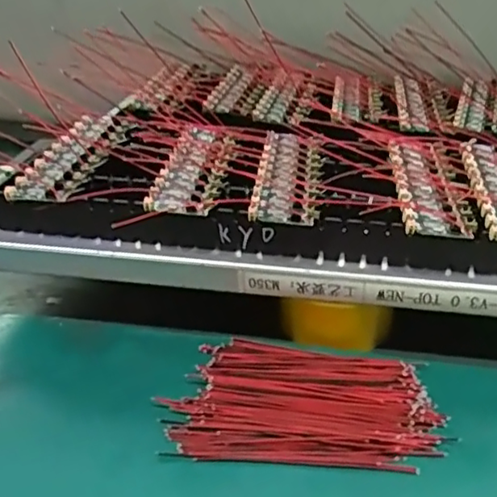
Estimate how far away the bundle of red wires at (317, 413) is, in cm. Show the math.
Opposite edges: (153, 400), (446, 419)
Actual size ≈ 19.0 cm
Apparent size = sqrt((446 - 153)^2 + (419 - 400)^2) = 294 px
Focal length ≈ 600 px
Distance from the camera = focal length * actual size / apparent size = 600 * 19.0 / 294 = 38.8 cm
